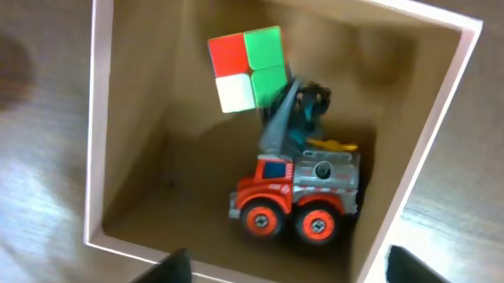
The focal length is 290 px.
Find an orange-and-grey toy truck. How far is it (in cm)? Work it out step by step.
Pixel: (300, 189)
Edges: (261, 150), (356, 198)
Size in pixels = sqrt((356 - 261)^2 + (198 - 150)^2) = 106 px
Actual size: about 8.2 cm
Depth = focal length * actual size / size in pixels = 290 * 8.2 / 106 = 22.4 cm
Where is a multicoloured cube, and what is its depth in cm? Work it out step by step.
Pixel: (247, 52)
Edges: (243, 33), (258, 106)
Size in pixels = sqrt((258 - 243)^2 + (106 - 33)^2) = 75 px
Actual size: about 5.0 cm
Depth = focal length * actual size / size in pixels = 290 * 5.0 / 75 = 19.3 cm
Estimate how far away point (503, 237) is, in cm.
27.9
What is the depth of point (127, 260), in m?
0.32
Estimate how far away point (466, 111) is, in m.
0.25
